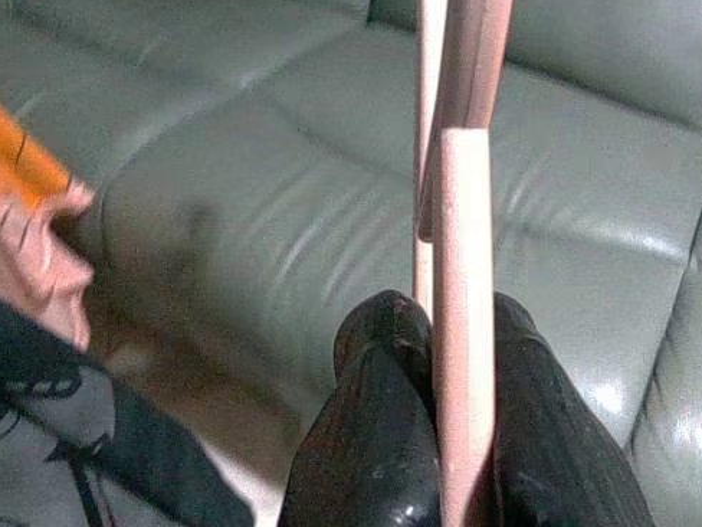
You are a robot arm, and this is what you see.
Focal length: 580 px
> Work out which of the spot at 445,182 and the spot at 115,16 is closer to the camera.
the spot at 445,182
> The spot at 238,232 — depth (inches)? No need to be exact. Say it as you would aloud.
twenty-two inches
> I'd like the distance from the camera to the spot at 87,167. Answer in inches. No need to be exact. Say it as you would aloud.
twenty-four inches
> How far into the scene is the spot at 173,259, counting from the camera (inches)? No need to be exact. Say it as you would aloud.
twenty-three inches
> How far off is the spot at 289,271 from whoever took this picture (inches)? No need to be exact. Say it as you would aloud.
twenty-one inches
